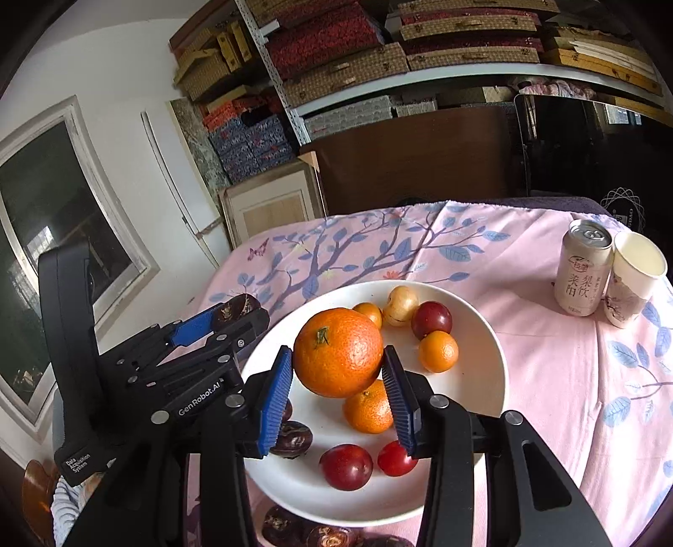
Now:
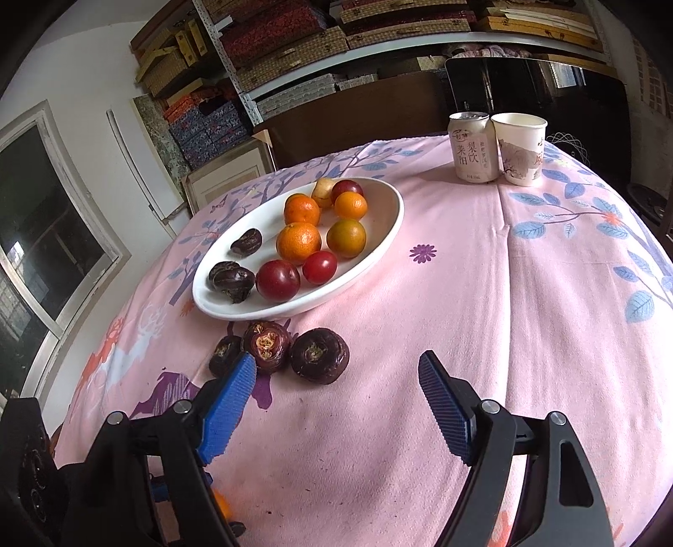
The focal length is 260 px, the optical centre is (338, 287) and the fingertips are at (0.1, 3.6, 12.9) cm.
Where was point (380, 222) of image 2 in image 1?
[472, 379]
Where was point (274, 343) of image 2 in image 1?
[342, 541]
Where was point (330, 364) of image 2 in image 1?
out of view
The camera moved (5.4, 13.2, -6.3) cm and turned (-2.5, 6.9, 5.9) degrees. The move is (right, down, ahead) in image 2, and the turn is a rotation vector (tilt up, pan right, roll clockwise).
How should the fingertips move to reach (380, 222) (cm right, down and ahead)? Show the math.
Same point in image 1: (472, 379)
Lens distortion: too large to triangulate
Depth by eye ≈ 27.0 cm
Right of the camera ≈ 4.6 cm
Down from the camera ≈ -6.9 cm
Offset = (right, down, depth) − fingertips = (4.6, -6.9, 27.0) − (0.1, 3.6, 12.9) = (4.5, -10.5, 14.1) cm
Is that point where the fingertips would close? no
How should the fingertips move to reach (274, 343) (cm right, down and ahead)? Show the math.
Same point in image 1: (342, 541)
Lens distortion: too large to triangulate
Depth by eye ≈ 18.6 cm
Right of the camera ≈ -4.7 cm
Down from the camera ≈ 4.2 cm
Offset = (right, down, depth) − fingertips = (-4.7, 4.2, 18.6) − (0.1, 3.6, 12.9) = (-4.8, 0.6, 5.7) cm
Is that point where the fingertips would close? no
